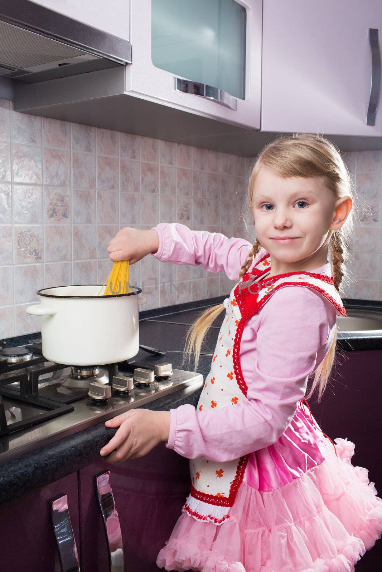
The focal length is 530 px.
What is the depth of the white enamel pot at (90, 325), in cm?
84.4
